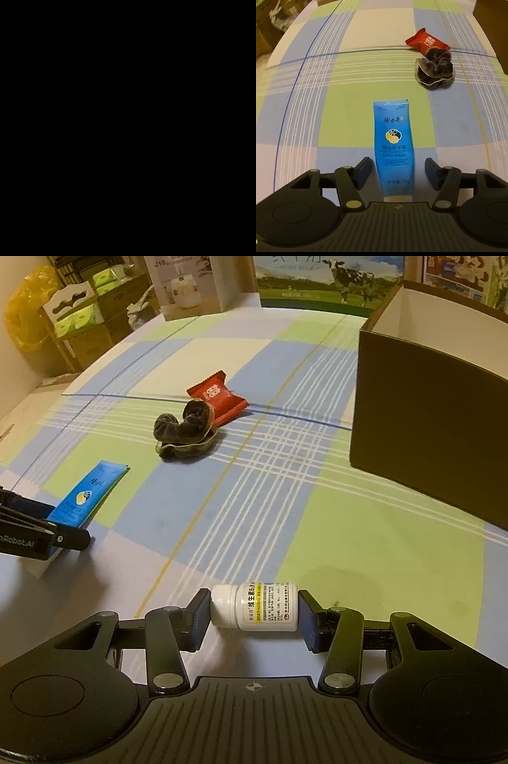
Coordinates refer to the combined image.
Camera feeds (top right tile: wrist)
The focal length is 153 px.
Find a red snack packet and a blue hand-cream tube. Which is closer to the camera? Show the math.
Red snack packet: at (426, 42), depth ~ 22.2 cm
Blue hand-cream tube: at (394, 137), depth ~ 15.1 cm
Depths: 15.1 < 22.2
Answer: blue hand-cream tube
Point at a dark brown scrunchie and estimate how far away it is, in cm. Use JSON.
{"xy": [435, 68], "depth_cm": 18.4}
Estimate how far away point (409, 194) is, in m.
0.148
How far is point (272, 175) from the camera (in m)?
0.153
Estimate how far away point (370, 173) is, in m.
0.163
